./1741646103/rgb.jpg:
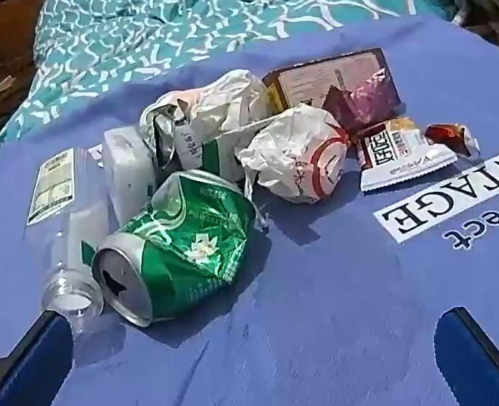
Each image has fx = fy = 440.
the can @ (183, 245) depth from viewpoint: 26 cm
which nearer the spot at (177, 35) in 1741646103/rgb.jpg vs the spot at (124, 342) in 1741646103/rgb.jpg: The spot at (124, 342) in 1741646103/rgb.jpg
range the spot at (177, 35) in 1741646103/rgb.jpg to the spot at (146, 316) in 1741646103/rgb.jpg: 91 cm
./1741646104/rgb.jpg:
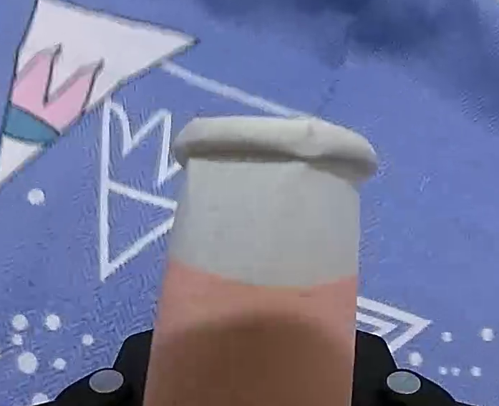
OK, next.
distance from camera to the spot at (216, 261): 7 cm
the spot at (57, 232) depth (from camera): 15 cm
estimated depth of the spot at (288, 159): 7 cm
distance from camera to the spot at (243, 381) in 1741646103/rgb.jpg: 22 cm
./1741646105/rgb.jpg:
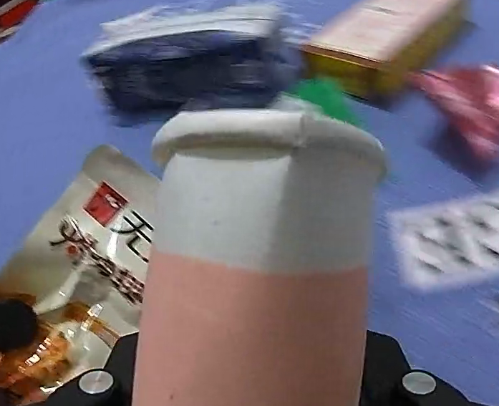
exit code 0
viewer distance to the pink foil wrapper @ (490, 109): 18 cm
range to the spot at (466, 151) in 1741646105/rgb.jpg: 19 cm
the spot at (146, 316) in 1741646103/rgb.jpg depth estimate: 25 cm
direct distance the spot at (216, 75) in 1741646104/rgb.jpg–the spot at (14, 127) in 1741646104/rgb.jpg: 9 cm
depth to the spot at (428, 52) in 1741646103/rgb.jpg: 48 cm
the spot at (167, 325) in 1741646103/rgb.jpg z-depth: 26 cm
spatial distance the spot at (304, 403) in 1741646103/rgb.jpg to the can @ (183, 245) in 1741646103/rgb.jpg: 11 cm
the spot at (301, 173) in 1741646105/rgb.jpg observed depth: 7 cm
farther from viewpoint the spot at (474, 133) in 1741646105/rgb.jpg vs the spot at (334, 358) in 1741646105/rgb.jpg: The spot at (474, 133) in 1741646105/rgb.jpg
